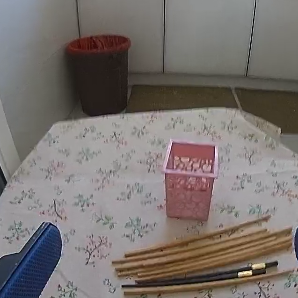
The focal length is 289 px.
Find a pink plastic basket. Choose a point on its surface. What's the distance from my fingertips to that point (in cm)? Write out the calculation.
Where the fingertips would meet: pixel (178, 221), depth ≈ 13.1 cm
Pink plastic basket: pixel (190, 185), depth ≈ 40.7 cm
Ahead = object depth - fingertip depth = 40.7 - 13.1 = 27.6 cm
Right of the fingertips ≈ 1.6 cm
Down from the fingertips ≈ 2.1 cm
Distance = sqrt(ahead^2 + right^2 + down^2) = sqrt(27.6^2 + 1.6^2 + 2.1^2) = 27.7 cm
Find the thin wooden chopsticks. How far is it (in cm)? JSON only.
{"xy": [208, 250], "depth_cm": 40.2}
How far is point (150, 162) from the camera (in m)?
0.56
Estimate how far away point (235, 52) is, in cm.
129.5
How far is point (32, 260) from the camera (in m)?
0.09
